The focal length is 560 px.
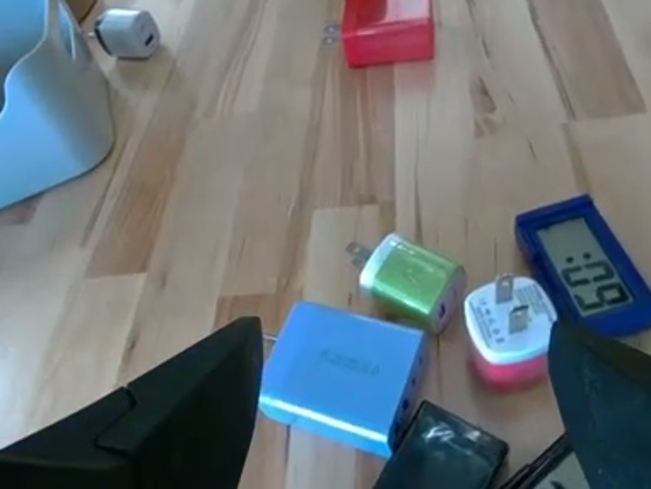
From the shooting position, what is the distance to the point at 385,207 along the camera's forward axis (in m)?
0.283

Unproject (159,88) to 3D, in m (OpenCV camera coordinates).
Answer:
(-0.117, -0.111, 0.401)

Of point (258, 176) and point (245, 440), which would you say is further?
point (258, 176)

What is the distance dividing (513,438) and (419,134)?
0.568 feet

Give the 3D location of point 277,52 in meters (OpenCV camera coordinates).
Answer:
(-0.033, -0.135, 0.393)

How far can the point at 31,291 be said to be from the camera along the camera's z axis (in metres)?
0.309

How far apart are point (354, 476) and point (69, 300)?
182 mm

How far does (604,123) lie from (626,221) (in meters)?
0.065

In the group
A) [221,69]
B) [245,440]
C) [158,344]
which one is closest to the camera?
[245,440]

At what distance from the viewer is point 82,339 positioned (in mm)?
280

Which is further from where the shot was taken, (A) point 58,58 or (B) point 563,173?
(A) point 58,58

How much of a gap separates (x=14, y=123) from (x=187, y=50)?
150 millimetres

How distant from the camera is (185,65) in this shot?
0.410 meters

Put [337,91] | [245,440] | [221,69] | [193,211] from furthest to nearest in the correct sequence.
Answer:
[221,69], [337,91], [193,211], [245,440]

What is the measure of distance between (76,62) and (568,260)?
0.305 meters

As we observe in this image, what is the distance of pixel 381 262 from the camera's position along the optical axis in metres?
0.227

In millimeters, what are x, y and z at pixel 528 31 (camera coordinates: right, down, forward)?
(127, -133, 341)

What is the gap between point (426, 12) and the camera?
0.333 m

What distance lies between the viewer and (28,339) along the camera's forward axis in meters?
0.289

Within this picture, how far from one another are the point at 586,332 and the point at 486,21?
1.028 ft

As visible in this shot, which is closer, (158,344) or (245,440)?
(245,440)

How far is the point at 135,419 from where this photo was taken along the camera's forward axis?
68 millimetres

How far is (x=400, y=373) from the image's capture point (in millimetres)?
199
